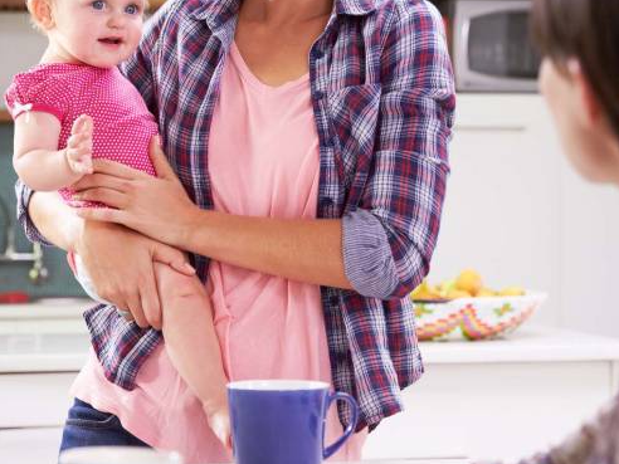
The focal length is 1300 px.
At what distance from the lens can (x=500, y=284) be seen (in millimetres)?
4559

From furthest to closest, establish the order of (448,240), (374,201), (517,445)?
(448,240) → (517,445) → (374,201)

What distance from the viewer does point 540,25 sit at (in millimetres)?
741

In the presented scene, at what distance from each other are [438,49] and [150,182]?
385 mm

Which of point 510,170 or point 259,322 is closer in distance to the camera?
point 259,322

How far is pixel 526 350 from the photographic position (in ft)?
10.8

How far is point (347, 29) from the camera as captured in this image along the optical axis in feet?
5.32

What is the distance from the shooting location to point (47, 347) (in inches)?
130

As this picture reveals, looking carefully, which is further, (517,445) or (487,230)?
(487,230)

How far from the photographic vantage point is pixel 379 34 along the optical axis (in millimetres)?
1599

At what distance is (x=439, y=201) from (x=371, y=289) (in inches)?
5.2

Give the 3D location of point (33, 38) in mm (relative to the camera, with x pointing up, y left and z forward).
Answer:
(698, 992, 4596)

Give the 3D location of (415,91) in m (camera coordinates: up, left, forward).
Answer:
(0.17, -0.12, 1.55)

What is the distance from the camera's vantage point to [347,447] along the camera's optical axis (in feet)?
5.28

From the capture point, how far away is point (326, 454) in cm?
127

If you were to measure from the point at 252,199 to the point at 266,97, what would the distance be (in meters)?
0.13

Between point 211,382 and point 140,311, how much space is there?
0.13 m

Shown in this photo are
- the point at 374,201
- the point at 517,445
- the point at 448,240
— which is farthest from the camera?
the point at 448,240

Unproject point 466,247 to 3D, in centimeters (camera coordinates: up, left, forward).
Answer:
(-5, -53, 449)

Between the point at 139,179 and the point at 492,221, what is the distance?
119 inches

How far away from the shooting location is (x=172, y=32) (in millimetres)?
1693

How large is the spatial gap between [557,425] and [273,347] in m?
1.91

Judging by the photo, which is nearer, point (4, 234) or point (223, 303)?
point (223, 303)
